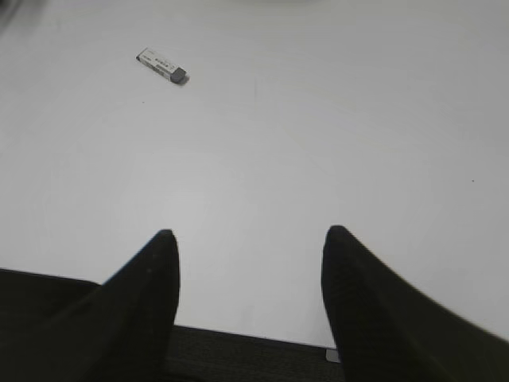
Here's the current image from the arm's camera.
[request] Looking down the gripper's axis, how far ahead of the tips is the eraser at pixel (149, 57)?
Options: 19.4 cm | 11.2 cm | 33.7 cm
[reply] 33.7 cm
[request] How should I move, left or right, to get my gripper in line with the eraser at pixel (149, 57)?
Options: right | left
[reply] left
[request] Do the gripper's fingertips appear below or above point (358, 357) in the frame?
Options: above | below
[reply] above
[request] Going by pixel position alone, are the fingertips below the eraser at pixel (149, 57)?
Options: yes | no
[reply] yes
